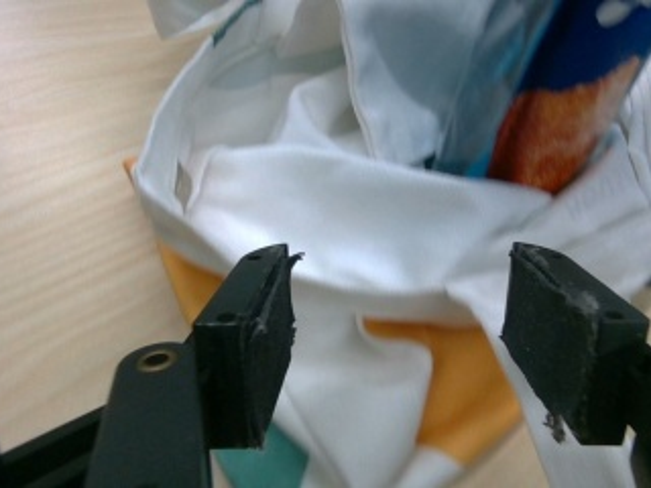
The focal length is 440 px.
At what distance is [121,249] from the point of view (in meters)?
0.212

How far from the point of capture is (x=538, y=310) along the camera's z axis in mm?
82

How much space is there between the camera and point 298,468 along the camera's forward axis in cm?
15.5

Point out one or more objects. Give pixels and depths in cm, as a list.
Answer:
- folded rim cloth [373, 216]: 17.4 cm

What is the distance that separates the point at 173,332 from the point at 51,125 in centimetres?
15.6

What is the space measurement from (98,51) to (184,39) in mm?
58

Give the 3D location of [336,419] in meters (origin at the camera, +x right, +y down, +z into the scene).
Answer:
(0.004, 0.062, 0.156)

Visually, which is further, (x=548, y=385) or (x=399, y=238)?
(x=399, y=238)

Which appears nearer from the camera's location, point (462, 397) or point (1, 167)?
point (462, 397)

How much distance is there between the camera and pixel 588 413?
69 mm

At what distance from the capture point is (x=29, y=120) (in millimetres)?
262

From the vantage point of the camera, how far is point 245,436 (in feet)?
0.234

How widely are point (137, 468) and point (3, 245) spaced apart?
0.201 metres

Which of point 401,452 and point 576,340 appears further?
point 401,452

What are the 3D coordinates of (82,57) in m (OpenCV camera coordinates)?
(-0.160, -0.124, 0.307)

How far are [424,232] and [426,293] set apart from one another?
0.024 m

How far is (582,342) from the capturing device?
68 millimetres

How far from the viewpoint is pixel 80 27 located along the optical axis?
0.332 meters
